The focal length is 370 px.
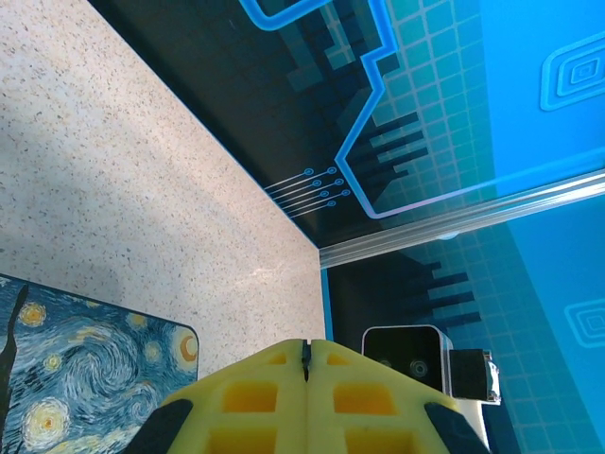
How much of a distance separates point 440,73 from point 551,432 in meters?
0.596

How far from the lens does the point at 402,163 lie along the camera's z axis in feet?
2.302

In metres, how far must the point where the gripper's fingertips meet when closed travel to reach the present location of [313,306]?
0.686

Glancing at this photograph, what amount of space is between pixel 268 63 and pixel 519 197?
595mm

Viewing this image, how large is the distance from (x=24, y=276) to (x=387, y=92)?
1.693 ft

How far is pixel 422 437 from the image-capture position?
5.4 cm

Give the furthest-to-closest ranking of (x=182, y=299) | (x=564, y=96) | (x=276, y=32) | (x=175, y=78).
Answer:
(x=564, y=96) → (x=175, y=78) → (x=276, y=32) → (x=182, y=299)

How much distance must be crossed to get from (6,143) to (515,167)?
78.9 cm

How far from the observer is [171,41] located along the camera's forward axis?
48.9cm

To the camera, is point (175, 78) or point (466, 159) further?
point (466, 159)

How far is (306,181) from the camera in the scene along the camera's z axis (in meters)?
0.733

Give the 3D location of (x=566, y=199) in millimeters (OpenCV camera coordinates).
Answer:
(537, -56, 740)

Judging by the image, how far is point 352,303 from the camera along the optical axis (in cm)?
87.3

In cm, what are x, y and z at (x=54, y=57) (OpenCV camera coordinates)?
(-23.4, -15.9, 34.3)

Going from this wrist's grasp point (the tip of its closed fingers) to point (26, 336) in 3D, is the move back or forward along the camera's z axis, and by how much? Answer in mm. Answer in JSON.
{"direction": "forward", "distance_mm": 93}

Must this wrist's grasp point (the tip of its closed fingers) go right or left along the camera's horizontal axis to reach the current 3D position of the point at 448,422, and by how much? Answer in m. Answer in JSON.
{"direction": "right", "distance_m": 0.021}

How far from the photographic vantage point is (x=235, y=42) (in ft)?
1.627

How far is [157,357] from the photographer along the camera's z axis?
258mm

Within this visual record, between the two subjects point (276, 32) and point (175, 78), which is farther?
point (175, 78)

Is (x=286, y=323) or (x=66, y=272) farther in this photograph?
(x=286, y=323)

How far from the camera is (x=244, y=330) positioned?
50.2cm

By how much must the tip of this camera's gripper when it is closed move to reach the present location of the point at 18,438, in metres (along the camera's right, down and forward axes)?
(-0.134, 0.065, 0.078)

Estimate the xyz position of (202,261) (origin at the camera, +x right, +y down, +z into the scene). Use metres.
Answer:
(-0.125, 0.044, 0.462)

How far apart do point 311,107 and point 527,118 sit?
0.372m

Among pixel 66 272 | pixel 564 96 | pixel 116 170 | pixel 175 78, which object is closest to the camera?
pixel 66 272

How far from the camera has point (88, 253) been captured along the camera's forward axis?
31.6 cm

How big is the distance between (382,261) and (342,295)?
0.127 m
